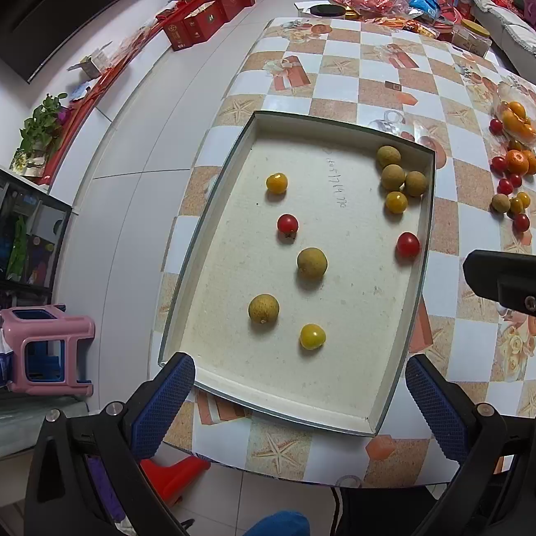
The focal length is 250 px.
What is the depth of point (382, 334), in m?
0.228
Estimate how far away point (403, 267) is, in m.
0.235
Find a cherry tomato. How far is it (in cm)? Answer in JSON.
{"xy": [407, 243], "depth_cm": 22.2}
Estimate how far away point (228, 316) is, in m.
0.239
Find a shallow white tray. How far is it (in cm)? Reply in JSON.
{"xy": [341, 386], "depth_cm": 22.3}
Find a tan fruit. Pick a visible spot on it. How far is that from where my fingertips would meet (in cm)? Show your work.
Where the fingertips would meet: pixel (298, 347), depth ≈ 13.1 cm
Tan fruit: pixel (263, 308), depth ≈ 21.3 cm
Forward = object depth − fingertip depth = 21.3 − 13.1 = 8.2 cm
Right of the fingertips ≈ -3.0 cm
Down from the fingertips ≈ -1.2 cm
Straight-line distance = √(forward² + right² + down²) = √(8.2² + (-3.0)² + (-1.2)²) = 8.8 cm
